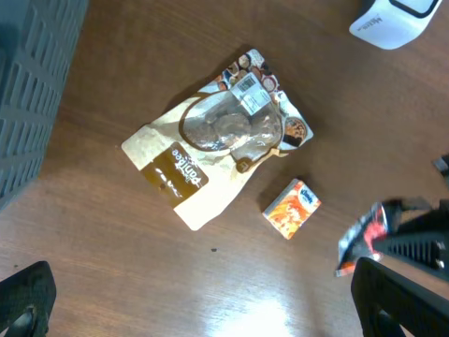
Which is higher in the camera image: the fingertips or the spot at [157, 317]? The fingertips
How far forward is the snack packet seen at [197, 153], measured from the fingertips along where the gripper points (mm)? 305mm
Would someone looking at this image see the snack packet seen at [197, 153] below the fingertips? No
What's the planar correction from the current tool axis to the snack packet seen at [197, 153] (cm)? Left by 1.2cm; down by 8.8cm
